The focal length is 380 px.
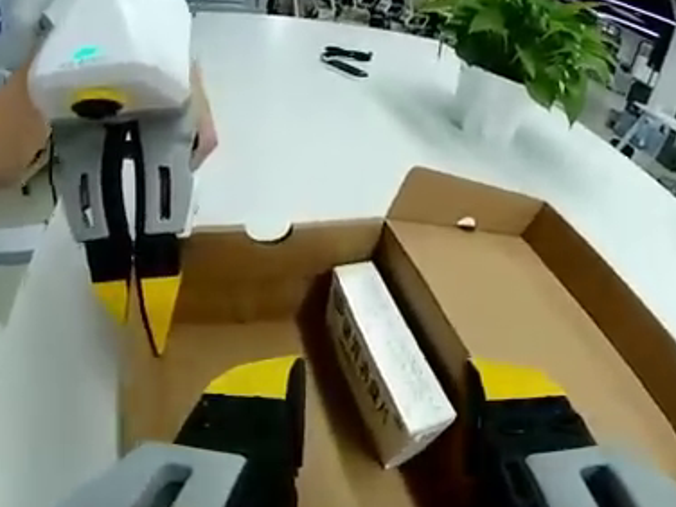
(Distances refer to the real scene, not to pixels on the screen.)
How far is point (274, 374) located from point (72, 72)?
0.402 ft

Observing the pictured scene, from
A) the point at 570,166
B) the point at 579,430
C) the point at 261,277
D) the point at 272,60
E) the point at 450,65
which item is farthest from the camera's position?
the point at 450,65

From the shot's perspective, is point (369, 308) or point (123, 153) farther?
point (369, 308)

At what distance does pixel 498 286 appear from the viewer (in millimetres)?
228

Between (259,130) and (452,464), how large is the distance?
46.8 centimetres

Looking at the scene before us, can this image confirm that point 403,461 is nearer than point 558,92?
Yes

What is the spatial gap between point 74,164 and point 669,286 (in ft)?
2.16

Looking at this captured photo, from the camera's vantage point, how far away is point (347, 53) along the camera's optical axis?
91.1 cm

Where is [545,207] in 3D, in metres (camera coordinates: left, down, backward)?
(-0.178, -0.035, -0.289)

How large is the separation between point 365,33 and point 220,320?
57.45 inches

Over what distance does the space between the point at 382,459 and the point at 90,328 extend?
21.8cm

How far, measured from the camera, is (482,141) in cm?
63.7

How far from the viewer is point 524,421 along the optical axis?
0.07 m

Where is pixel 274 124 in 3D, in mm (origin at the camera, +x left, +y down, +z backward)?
(95, -184, -525)

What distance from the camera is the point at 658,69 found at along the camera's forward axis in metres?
3.20

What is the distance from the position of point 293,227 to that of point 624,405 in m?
0.24

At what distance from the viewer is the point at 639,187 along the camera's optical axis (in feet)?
2.16

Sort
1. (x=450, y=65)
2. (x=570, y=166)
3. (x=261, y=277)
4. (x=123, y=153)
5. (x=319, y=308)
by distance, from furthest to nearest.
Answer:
(x=450, y=65) > (x=570, y=166) > (x=319, y=308) > (x=261, y=277) > (x=123, y=153)

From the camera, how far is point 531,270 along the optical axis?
0.26m

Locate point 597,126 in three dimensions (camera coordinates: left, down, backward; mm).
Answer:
(-3202, -1460, -3681)

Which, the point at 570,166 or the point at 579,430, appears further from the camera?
the point at 570,166

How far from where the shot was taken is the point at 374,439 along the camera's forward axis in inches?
8.27

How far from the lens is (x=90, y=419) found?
0.19 meters
